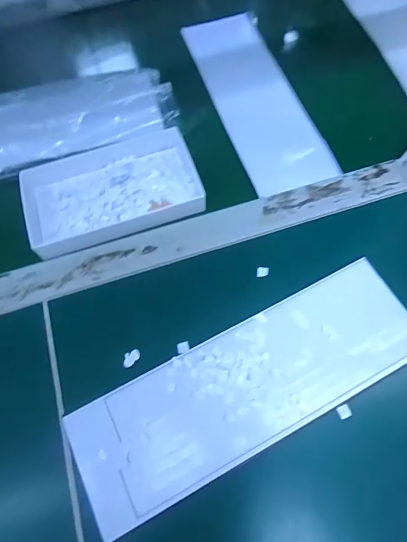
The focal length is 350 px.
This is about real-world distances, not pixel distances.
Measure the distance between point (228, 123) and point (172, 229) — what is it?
15.8 centimetres

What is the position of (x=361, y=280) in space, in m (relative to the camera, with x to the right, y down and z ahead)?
(0.147, 0.009, 0.329)

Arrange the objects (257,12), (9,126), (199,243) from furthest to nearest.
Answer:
(257,12) > (9,126) > (199,243)

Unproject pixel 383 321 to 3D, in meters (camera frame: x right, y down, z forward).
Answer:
(0.159, 0.045, 0.312)

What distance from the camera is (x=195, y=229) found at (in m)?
0.360

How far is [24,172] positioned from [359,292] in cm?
35.8

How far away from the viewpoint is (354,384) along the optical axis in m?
0.292

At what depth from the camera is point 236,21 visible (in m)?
0.506

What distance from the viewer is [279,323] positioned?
0.314 meters

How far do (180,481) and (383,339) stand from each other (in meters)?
0.204

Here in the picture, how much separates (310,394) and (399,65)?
0.429 metres

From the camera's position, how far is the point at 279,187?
382 millimetres

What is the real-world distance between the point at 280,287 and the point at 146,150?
0.707 feet

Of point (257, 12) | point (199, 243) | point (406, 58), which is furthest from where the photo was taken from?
point (257, 12)

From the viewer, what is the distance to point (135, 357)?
1.016 feet

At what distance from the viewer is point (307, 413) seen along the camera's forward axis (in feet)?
0.933

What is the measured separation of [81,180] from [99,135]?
2.41 inches

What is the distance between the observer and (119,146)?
0.409 metres

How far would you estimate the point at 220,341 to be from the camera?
1.019ft

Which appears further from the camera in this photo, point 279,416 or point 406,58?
point 406,58

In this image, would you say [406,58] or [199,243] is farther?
[406,58]

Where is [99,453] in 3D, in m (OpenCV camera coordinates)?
(-0.082, 0.144, 0.277)

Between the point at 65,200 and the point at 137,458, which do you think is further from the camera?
the point at 65,200
